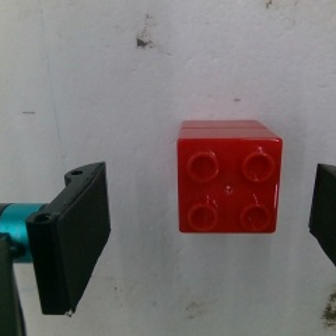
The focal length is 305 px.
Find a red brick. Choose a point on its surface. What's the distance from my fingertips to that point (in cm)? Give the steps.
Where the fingertips would meet: at (206, 188), depth ~ 11.4 cm
Red brick: at (227, 175), depth ~ 8.7 cm
Ahead = object depth - fingertip depth = 8.7 - 11.4 = -2.7 cm
Right of the fingertips ~ 0.4 cm
Down from the fingertips ~ -0.5 cm
Total distance = sqrt(ahead**2 + right**2 + down**2) = sqrt((-2.7)**2 + 0.4**2 + (-0.5)**2) = 2.8 cm
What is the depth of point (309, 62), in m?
0.117
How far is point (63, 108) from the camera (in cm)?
12.5
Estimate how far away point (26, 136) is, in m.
0.129
